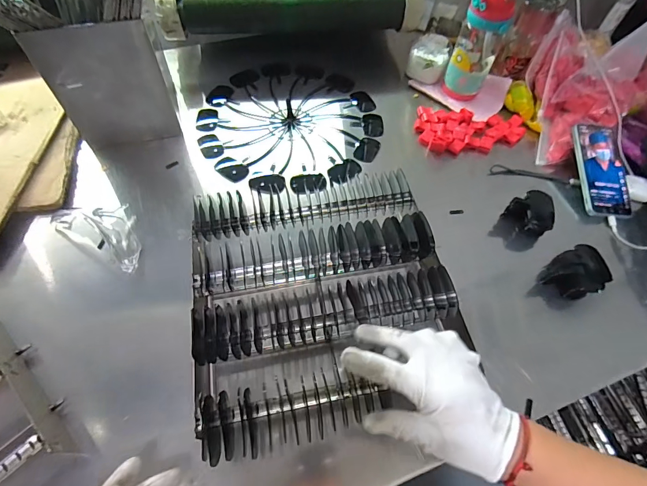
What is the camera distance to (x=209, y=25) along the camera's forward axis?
0.681m

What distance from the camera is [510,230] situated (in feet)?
1.920

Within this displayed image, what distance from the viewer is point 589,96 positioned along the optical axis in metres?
0.644

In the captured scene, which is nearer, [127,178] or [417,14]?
[127,178]

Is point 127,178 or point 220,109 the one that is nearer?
point 127,178

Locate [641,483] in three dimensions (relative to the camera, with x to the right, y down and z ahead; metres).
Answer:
(0.248, 0.188, 0.290)

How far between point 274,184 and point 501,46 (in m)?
0.493

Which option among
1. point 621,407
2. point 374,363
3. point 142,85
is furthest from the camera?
point 621,407

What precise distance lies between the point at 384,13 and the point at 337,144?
0.289 metres

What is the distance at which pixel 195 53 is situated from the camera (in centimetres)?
76.4

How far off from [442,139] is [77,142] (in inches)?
24.28

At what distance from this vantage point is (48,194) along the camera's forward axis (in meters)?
0.555

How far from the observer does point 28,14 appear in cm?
41.6

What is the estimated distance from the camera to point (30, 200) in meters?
0.548

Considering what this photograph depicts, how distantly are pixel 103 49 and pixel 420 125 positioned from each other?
0.507 m

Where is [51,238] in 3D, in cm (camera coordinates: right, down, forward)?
(-38.7, -0.7, 52.9)

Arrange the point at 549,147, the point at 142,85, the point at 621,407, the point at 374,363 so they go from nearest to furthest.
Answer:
the point at 374,363
the point at 142,85
the point at 549,147
the point at 621,407

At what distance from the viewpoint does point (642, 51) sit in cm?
67.9

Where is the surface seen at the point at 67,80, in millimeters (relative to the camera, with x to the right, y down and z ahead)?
(-358, -227, 519)

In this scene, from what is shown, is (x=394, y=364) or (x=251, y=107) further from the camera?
(x=251, y=107)

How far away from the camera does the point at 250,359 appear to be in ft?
1.619

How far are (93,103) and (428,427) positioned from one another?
61.8cm

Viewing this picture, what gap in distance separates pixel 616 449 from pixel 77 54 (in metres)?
1.156
